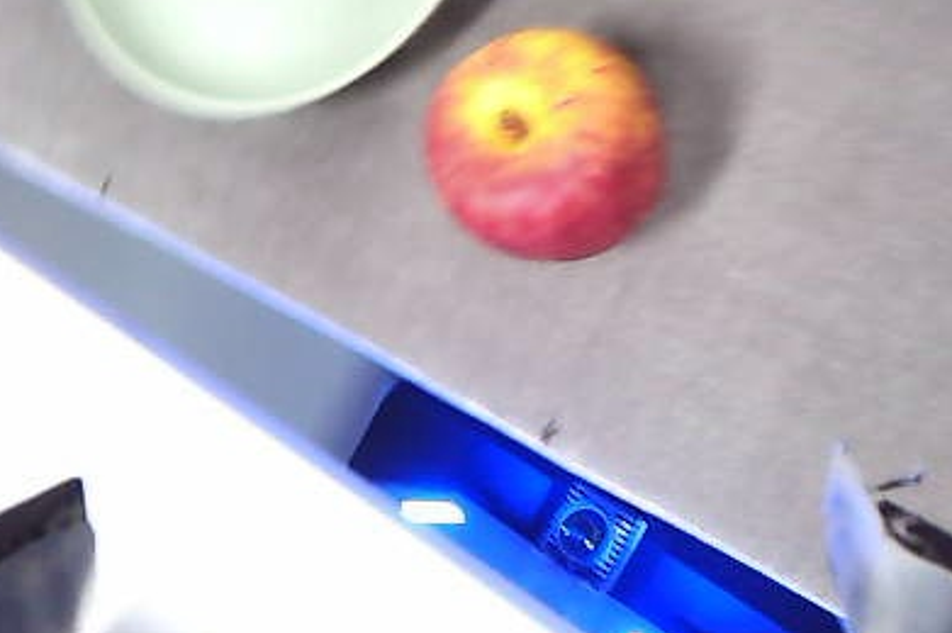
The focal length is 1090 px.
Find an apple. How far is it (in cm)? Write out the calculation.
Location: (544, 122)
Edge pixels: (427, 144), (663, 144)
Size in the image = 663 - 427 = 236 px
True size ≈ 7.2 cm
Depth = focal length * true size / size in the image = 1090 * 7.2 / 236 = 33.3 cm
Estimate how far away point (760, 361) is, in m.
0.353
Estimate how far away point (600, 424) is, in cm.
37.2
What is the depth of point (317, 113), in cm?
42.8
